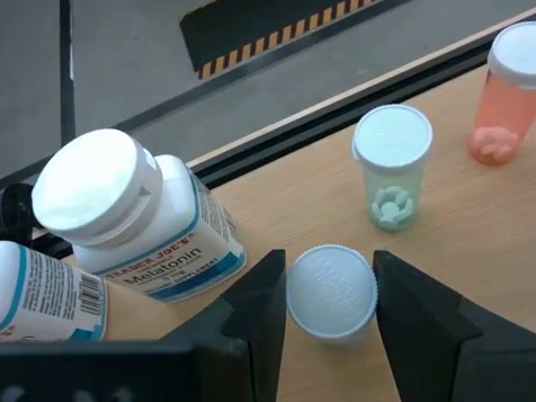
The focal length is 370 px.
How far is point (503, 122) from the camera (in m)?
0.152
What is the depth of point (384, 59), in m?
1.323
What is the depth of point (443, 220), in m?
0.171
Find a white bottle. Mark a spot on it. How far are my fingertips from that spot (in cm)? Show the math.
Where the fingertips would meet: pixel (331, 266), depth ≈ 11.0 cm
White bottle: pixel (122, 201), depth ≈ 11.1 cm
Forward = object depth − fingertip depth = 11.1 − 11.0 = 0.1 cm
Right of the fingertips ≈ -6.4 cm
Down from the fingertips ≈ -2.0 cm
Distance = √(forward² + right² + down²) = √(0.1² + (-6.4)² + (-2.0)²) = 6.7 cm
